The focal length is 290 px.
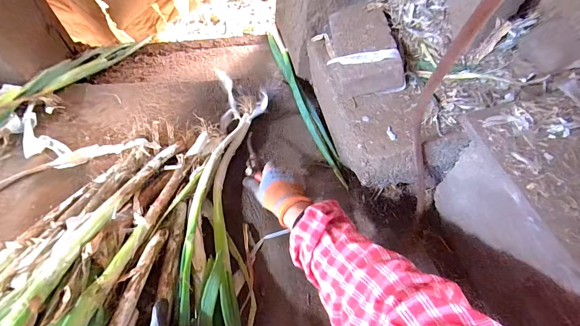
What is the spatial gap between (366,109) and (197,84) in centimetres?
45.1

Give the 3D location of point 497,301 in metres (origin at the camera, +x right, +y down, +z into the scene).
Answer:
(0.314, 0.210, 0.434)

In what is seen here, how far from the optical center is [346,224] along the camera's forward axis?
15.72 inches

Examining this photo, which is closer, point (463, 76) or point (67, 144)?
point (463, 76)

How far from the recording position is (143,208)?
51.8 centimetres

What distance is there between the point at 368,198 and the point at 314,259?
0.280m

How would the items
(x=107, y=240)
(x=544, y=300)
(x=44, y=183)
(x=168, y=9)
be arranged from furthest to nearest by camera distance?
(x=168, y=9) > (x=44, y=183) > (x=107, y=240) > (x=544, y=300)

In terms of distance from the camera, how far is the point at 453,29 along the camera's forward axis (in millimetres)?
537

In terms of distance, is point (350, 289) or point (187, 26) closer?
point (350, 289)

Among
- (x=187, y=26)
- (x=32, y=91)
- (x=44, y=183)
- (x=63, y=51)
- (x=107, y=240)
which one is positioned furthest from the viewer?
(x=187, y=26)

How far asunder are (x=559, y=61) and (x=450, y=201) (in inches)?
10.41

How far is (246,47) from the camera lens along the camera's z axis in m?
0.913

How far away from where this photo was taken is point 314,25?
0.663 metres

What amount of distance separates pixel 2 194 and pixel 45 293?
0.249 meters

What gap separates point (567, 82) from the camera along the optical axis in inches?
15.71

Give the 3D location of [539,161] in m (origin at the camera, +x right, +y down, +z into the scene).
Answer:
(0.312, -0.001, 0.358)

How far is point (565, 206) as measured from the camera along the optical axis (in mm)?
327

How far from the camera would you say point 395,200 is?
1.952 ft

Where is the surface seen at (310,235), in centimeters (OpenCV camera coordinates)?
(2.8, 9.5, 37.9)

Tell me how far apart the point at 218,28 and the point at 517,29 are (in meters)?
2.064

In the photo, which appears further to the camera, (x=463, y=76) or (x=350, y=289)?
(x=463, y=76)

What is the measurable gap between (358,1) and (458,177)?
1.439 feet

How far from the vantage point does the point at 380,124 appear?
0.504 m
